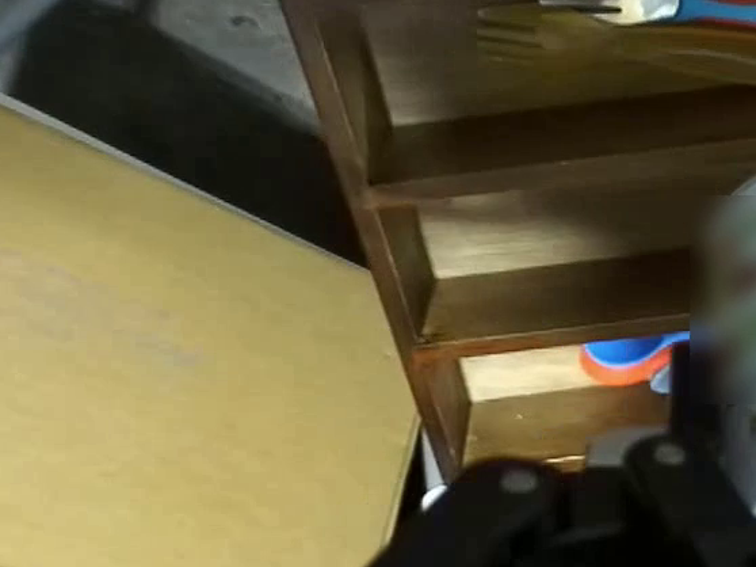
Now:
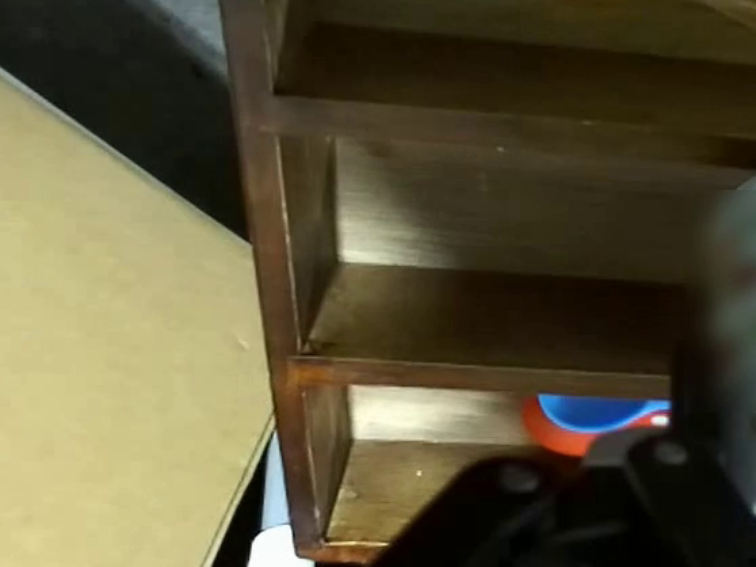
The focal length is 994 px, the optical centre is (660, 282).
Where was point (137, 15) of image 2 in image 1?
[254, 100]
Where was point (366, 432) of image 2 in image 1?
[478, 394]
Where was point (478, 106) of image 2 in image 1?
[495, 163]
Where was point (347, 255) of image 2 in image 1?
[439, 274]
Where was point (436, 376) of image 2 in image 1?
[511, 343]
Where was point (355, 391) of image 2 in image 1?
[464, 364]
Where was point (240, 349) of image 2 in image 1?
[387, 358]
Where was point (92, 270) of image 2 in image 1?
[269, 317]
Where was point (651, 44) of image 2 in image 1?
[607, 92]
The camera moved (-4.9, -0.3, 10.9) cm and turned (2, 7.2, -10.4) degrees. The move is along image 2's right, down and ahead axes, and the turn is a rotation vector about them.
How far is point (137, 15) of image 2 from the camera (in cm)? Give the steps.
In image 1: (254, 100)
Lens distortion: small
With the camera's turn undone = (254, 100) rotated by (-2, -7.2, 10.4) degrees = (144, 40)
Shift in y = 40 - 15 = 25 px
Pixels from centre = 40 - 282 = -242 px
Depth = (focal length * move down - pixels from centre * move ahead) / shift = (994 * (-0.3) - (-242) * 10.9) / 25 = (-298.2 - (-2637.8)) / 25 = 2339.6 / 25 = 93.6 cm
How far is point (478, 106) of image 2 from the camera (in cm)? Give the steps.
In image 1: (495, 163)
Lens distortion: small
With the camera's turn undone = (495, 163) rotated by (-2, -7.2, 10.4) degrees = (387, 155)
Shift in x = 387 - 478 = -91 px
Pixels from centre = 387 - 660 = -273 px
Depth = (focal length * move right - pixels from centre * move ahead) / shift = (994 * (-4.9) - (-273) * 10.9) / (-91) = (-4870.6 - (-2975.7)) / (-91) = -1894.9 / (-91) = 20.8 cm
